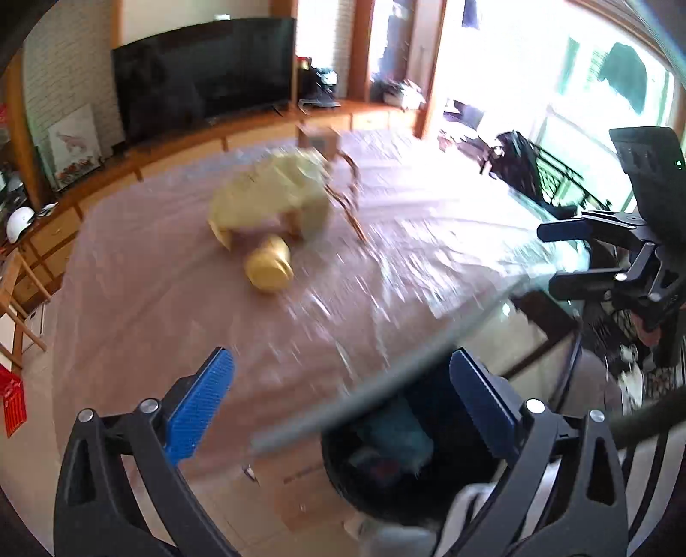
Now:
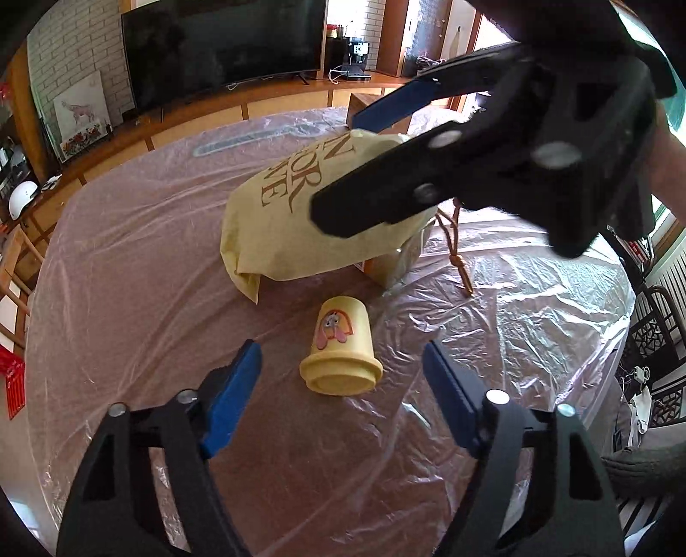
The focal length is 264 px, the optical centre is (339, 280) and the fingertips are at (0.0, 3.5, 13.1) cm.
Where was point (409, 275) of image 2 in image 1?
[323, 234]
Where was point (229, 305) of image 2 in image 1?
[213, 256]
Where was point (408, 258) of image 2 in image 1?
[313, 220]
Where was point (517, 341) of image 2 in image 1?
[403, 270]
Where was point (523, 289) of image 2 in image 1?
[414, 241]
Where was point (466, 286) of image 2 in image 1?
[360, 237]
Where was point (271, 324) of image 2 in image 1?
[237, 263]
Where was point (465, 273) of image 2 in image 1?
[359, 229]
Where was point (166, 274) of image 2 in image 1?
[172, 246]
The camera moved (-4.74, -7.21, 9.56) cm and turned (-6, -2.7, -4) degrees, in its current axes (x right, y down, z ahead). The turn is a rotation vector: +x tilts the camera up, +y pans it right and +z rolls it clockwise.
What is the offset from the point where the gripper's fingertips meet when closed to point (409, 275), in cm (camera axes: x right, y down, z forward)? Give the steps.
Same point in image 1: (323, 234)
Lens distortion: small
With the camera's turn undone = (323, 234) rotated by (6, 2.7, 4) degrees = (340, 204)
Shift in y = 204 − 275 = -71 px
Pixels from centre = 204 − 280 = -76 px
Depth = (focal length × move down − pixels from centre × move ahead) / shift = (264 × (-7.21) − (-76) × 9.56) / (-71) = (-1903.44 − (-726.56)) / (-71) = -1176.88 / (-71) = 16.6 cm
Right of the camera ≈ 4.5 cm
Down from the camera ≈ -0.4 cm
Offset = (right, down, depth) − fingertips = (4.5, -0.4, 16.6) − (0.0, 3.5, 13.1) = (4.5, -3.9, 3.5) cm
Would closing now pinch that exact spot? no
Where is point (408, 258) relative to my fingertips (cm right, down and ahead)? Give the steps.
Same point in image 1: (313, 220)
Lens distortion: small
With the camera's turn undone = (313, 220) rotated by (6, 2.7, 4) degrees = (330, 189)
Shift in x = 330 − 408 = -78 px
Pixels from centre = 330 − 339 = -9 px
Depth = (focal length × move right − pixels from centre × move ahead) / shift = (264 × (-4.74) − (-9) × 9.56) / (-78) = (-1251.36 − (-86.04)) / (-78) = -1165.32 / (-78) = 14.9 cm
Right of the camera = (x − centre x) × depth / focal length = (408 − 339) × 14.9 / 264 = 3.9 cm
Down from the camera = (y − centre y) × depth / focal length = (258 − 280) × 14.9 / 264 = -1.2 cm
Offset = (right, down, depth) − fingertips = (3.9, -1.2, 14.9) − (0.0, 3.5, 13.1) = (3.9, -4.7, 1.8) cm
Would closing now pinch that exact spot? no
